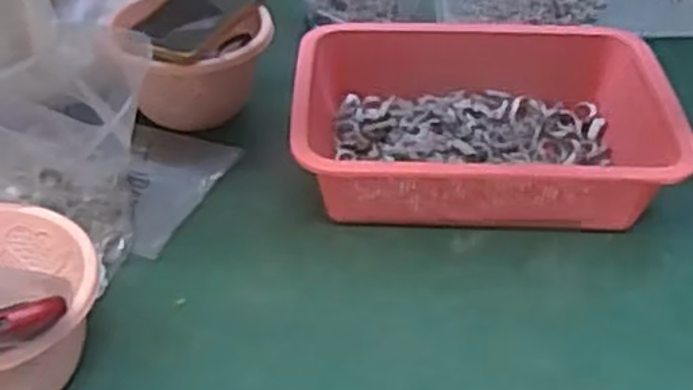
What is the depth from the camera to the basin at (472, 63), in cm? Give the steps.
Opposite edges: (290, 124), (692, 134)
Actual size across the line of sight ≈ 34.5 cm
Size in the image = √((692 − 290)² + (134 − 124)²) = 402 px
Focal length ≈ 880 px
Depth = focal length × actual size / size in the image = 880 × 34.5 / 402 = 75.5 cm
